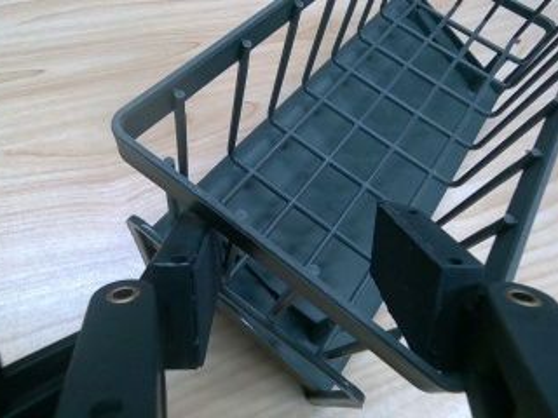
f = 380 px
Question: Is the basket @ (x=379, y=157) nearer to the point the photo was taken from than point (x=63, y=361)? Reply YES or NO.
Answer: NO

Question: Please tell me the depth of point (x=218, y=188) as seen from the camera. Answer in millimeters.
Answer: The depth is 184 millimeters.

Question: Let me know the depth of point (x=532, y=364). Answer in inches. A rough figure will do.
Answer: The camera is 2 inches from point (x=532, y=364).

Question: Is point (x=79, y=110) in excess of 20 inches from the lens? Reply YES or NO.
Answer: NO

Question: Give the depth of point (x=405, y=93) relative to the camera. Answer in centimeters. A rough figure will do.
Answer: The camera is 24 centimeters from point (x=405, y=93).

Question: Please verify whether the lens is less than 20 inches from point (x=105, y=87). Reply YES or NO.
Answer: YES

